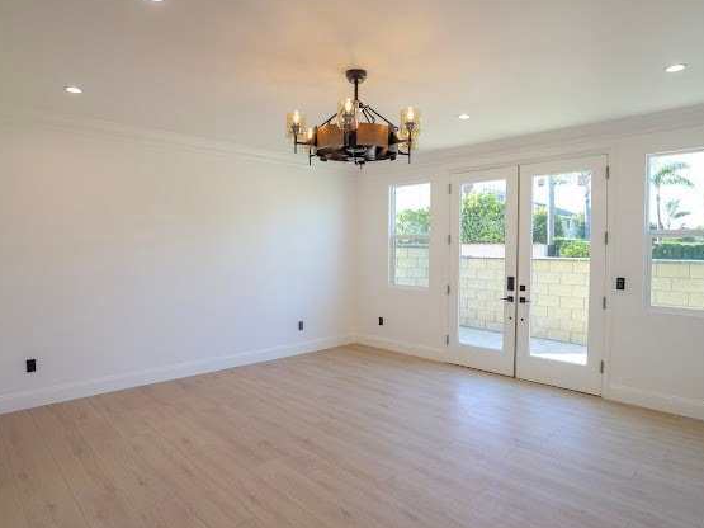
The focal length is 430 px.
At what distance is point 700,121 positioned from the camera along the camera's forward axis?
351 centimetres

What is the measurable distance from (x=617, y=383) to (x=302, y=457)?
3021 millimetres

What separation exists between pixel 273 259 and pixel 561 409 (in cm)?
351

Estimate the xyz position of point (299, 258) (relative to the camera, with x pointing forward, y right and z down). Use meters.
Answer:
(5.63, -0.69, -0.07)

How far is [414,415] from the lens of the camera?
11.9 feet

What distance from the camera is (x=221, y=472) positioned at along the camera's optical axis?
8.86 feet

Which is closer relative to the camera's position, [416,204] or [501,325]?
[501,325]

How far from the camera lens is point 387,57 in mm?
2565

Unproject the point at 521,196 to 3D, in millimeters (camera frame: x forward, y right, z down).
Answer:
(4566, 1807, -720)

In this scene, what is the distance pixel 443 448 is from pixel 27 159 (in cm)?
417

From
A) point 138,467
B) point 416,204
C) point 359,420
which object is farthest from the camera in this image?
point 416,204

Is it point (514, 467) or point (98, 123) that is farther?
point (98, 123)

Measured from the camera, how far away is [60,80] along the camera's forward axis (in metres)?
2.98

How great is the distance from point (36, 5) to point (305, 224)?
380cm

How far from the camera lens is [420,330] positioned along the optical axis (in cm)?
554

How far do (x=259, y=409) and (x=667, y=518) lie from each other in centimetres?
290

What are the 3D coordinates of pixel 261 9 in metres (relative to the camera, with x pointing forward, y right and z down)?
(2.07, -0.44, -1.23)

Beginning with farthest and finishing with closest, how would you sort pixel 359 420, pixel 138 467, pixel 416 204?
1. pixel 416 204
2. pixel 359 420
3. pixel 138 467

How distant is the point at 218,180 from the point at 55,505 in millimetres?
3379

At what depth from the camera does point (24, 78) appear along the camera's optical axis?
9.65 feet

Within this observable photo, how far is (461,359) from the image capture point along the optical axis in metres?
5.12

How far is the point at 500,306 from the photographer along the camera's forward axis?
477 centimetres
